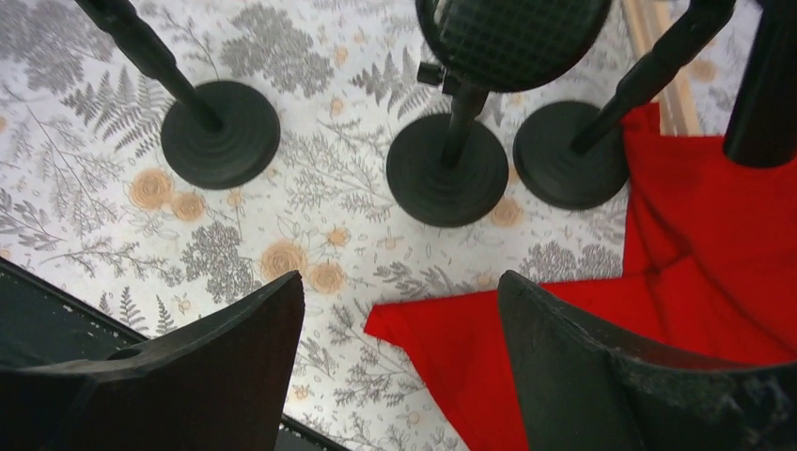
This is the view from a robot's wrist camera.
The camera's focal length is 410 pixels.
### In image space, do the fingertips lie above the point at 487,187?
no

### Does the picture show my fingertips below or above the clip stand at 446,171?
below

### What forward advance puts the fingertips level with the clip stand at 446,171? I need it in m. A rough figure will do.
approx. 0.19 meters

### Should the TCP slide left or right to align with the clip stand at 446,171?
right

